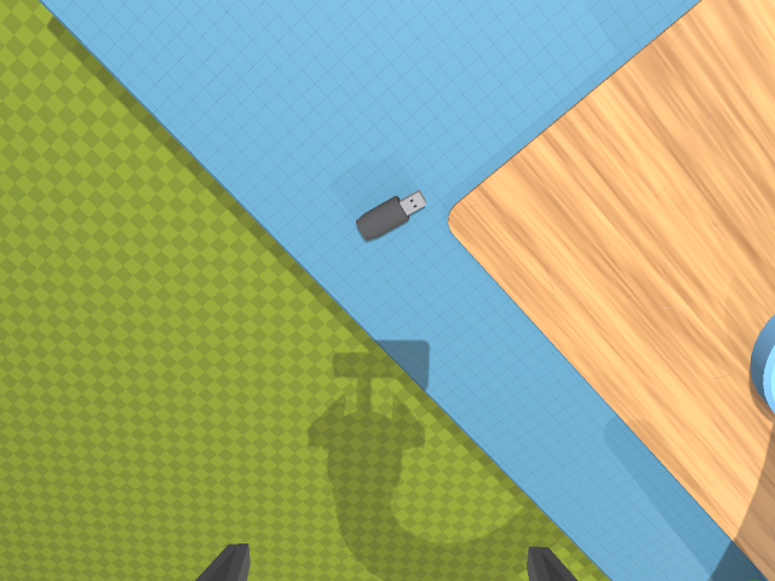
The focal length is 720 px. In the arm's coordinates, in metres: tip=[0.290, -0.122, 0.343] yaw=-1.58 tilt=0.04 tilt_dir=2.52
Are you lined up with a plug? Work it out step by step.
Plug: at (389, 214)
Spot straight below the gripper: (404, 166)
Gap right in the picture ≈ -0.008 m
Gap up in the picture ≈ -0.022 m
Picture right, in the arm's axes = (cos(yaw), sin(yaw)) = (cos(-1.58), sin(-1.58)) = (-0.009, -1.000)
Picture up, in the arm's axes = (-sin(yaw), cos(yaw)) = (1.000, -0.009)
Move = gap right * picture right + gap up * picture up = -0.008 * (-0.009, -1.000) + (-0.022) * (1.000, -0.009) = (-0.022, 0.008) m
Goal = tip + move = (0.290, -0.122) + (-0.022, 0.008) = (0.268, -0.114) m
Distance to move = sqrt((-0.022)^2 + 0.008^2) = 0.023 m
Lined up (within 0.02 m)? 0.023 >= 0.02, so no
